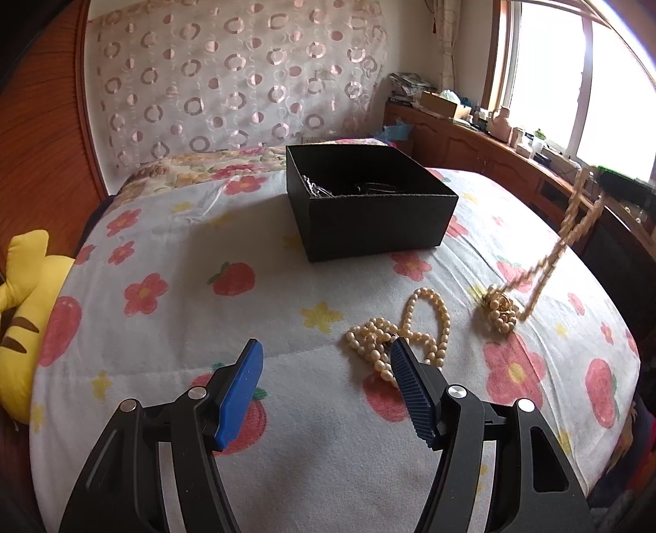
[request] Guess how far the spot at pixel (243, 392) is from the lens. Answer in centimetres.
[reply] 8.7cm
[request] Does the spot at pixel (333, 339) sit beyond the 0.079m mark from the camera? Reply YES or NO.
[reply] YES
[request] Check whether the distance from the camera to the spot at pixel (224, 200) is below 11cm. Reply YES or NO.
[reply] NO
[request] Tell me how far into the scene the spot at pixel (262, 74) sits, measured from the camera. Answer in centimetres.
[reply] 135.5cm
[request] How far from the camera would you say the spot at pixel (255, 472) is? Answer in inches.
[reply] 3.7in
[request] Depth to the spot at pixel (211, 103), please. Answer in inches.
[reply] 54.4in
